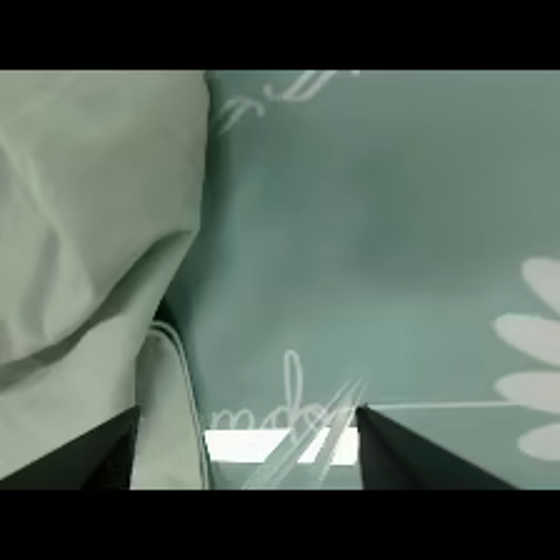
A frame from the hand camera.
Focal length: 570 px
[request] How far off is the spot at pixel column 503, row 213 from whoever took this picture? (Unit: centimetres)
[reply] 16.8 cm
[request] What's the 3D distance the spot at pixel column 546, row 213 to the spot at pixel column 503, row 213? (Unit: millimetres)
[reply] 11 mm
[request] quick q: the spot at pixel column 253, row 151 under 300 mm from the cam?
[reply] Yes
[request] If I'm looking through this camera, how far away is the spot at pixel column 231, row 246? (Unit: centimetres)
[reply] 22.6 cm
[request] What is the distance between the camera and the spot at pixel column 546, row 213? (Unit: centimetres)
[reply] 16.3 cm
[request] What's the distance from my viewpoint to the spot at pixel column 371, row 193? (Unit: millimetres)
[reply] 187 mm
